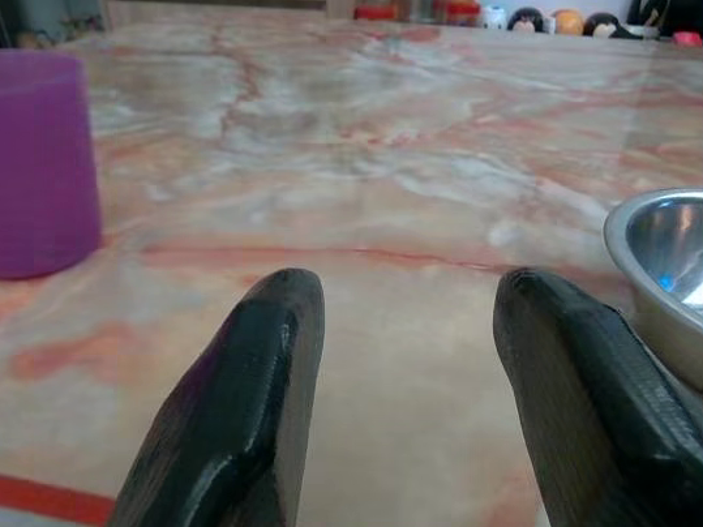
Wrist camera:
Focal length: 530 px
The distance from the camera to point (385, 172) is three hundred forty-four millimetres.
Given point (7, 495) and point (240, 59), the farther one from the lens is point (240, 59).
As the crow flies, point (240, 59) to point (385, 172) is three hundred sixty-six millimetres.
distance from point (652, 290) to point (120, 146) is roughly three hundred fifty-one millimetres
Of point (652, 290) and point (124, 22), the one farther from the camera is point (124, 22).
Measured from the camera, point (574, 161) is three hundred sixty-nine millimetres away.
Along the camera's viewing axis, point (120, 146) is three hundred eighty-two millimetres out.
